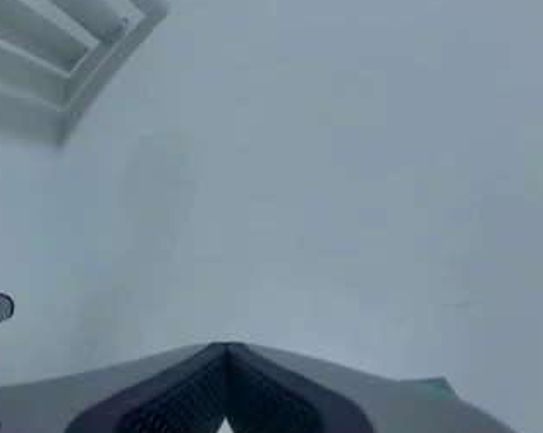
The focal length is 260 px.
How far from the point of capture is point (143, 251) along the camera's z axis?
707 millimetres

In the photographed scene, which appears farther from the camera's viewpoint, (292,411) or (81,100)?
(81,100)

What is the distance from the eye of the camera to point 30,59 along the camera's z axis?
25.56 inches

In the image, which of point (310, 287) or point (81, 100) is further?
point (81, 100)

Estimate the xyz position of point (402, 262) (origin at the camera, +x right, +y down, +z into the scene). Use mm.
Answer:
(307, 105, 587)

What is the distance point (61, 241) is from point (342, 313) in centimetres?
97.7

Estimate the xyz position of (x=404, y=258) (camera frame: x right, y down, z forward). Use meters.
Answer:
(0.311, 0.097, 0.586)

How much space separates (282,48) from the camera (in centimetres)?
66.2

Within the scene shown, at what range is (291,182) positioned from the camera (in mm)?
642

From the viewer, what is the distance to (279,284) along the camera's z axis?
635 millimetres

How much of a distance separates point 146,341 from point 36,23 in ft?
4.046

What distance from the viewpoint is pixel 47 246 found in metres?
0.746

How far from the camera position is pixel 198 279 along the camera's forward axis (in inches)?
26.44

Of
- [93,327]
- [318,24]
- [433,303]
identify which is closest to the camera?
[433,303]

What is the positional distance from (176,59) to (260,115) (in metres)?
0.373

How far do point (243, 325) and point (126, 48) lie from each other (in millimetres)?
1037

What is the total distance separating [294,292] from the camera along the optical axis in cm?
62.7

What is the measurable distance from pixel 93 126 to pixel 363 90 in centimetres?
89.3

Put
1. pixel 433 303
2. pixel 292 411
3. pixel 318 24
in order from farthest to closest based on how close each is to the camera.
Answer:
pixel 318 24, pixel 433 303, pixel 292 411

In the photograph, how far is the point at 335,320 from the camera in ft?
1.987

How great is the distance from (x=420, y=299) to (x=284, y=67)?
2.225 ft

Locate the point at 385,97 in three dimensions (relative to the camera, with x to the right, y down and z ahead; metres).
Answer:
(0.295, -0.295, 0.609)
